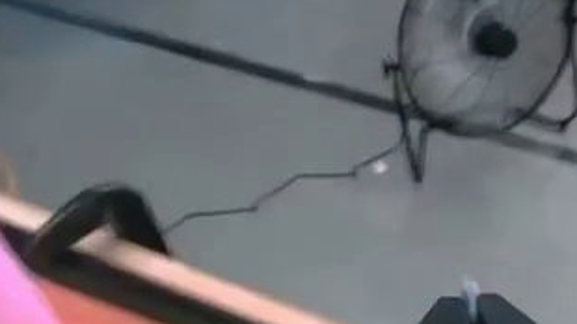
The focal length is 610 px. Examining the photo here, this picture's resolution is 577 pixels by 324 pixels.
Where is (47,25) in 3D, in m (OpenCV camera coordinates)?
(-0.875, -0.504, 2.541)

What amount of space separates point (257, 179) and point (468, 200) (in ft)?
1.94

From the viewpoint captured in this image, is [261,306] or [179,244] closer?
[261,306]

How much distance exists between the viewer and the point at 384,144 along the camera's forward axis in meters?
1.79

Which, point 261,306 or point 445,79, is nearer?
point 261,306

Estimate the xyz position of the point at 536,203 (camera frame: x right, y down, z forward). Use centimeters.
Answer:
(67.6, 11.0, 154.7)

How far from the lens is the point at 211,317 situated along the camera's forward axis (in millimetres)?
353

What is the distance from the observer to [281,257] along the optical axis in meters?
1.52

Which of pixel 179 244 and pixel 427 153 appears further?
pixel 427 153

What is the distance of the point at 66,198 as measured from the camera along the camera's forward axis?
178.4cm

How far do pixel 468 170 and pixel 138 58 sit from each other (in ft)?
4.10

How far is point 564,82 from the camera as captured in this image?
179.6cm

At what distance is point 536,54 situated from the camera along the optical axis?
157.1 centimetres

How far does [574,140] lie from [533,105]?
0.744 feet

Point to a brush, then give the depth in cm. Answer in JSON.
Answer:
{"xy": [469, 306], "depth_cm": 9.5}

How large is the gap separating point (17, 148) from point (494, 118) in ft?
4.59

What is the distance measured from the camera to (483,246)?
4.791ft

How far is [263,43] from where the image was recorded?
7.490 feet
